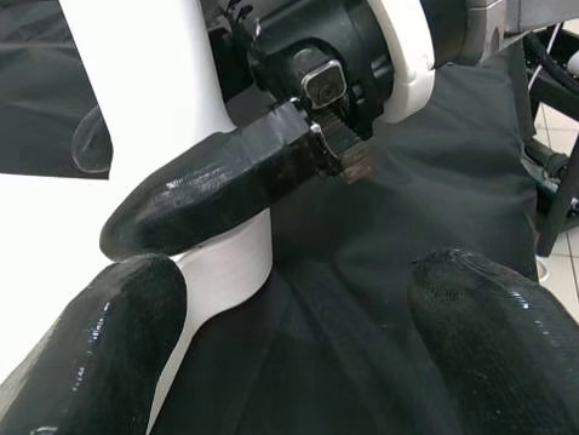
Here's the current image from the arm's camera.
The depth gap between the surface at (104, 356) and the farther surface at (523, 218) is seventeen centimetres.
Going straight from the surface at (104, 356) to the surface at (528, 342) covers six centimetres.
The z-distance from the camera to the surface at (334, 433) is fifteen centimetres.
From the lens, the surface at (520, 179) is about twenty-five centimetres away.
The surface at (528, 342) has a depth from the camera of seven centimetres.
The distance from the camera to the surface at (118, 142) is fifteen centimetres.
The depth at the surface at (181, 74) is fourteen centimetres.
